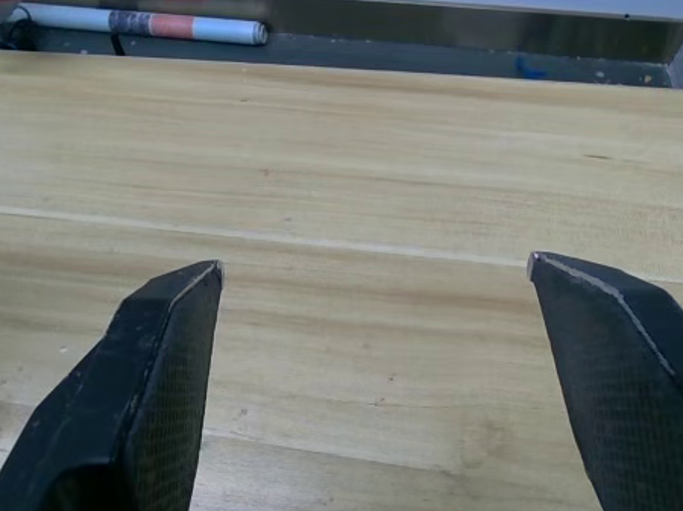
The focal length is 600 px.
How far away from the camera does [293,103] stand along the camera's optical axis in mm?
337

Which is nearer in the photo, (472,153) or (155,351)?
(155,351)

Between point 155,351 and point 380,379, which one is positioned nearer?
point 155,351

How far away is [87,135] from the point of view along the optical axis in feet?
1.079

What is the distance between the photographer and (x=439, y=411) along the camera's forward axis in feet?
0.744

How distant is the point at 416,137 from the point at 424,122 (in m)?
0.012

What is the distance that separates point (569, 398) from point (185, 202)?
0.792ft

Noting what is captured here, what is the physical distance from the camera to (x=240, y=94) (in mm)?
343

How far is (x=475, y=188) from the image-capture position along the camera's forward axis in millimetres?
297

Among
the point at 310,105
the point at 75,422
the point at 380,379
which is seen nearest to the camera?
the point at 75,422

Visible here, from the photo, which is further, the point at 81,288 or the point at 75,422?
the point at 81,288

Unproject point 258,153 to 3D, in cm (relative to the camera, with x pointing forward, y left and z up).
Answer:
(31.8, 4.5, 5.5)

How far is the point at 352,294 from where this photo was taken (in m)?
0.263

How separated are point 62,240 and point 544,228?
23.4 centimetres

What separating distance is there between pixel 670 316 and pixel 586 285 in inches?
0.54

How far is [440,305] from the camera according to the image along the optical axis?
0.258 metres

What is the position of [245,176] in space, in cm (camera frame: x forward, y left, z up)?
(31.0, 5.1, 4.1)

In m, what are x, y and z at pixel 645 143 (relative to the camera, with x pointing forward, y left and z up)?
(0.309, -0.159, 0.059)

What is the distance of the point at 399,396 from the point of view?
23.1 centimetres

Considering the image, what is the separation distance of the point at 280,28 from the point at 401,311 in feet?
3.349

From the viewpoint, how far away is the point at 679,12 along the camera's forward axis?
0.965 m

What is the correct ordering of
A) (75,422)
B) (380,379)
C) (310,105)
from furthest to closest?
1. (310,105)
2. (380,379)
3. (75,422)

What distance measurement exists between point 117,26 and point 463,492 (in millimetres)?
1240
